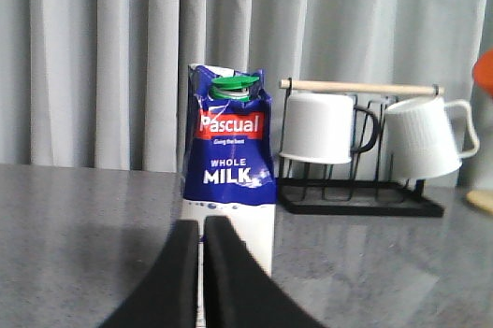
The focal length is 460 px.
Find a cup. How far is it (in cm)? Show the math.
Location: (424, 149)
Opposite edges: (427, 97), (438, 176)
Apparent size = √((438 − 427)² + (176 − 97)²) = 80 px
Real size ≈ 10.8 cm
Distance from the camera = focal length × real size ÷ apparent size = 460 × 10.8 ÷ 80 = 62.1 cm
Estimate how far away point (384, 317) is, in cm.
39.0
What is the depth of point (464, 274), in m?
0.48
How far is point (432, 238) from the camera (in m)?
0.58
